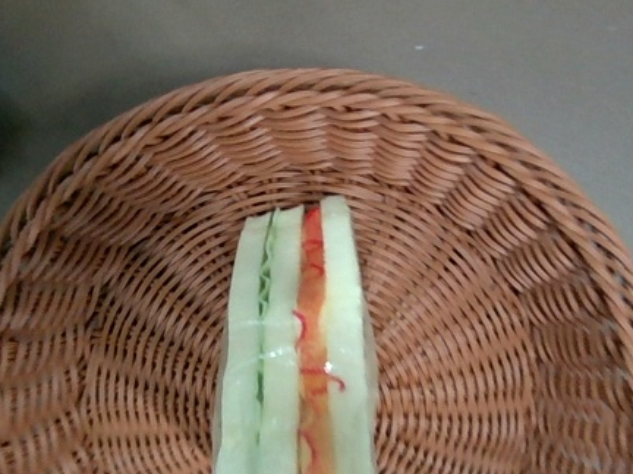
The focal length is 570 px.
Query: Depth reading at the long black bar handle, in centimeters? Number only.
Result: not in view
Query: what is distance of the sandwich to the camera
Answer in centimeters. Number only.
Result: 18.9
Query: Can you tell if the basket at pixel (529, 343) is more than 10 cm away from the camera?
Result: yes
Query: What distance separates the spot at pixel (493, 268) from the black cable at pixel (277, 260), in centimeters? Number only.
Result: no black cable visible
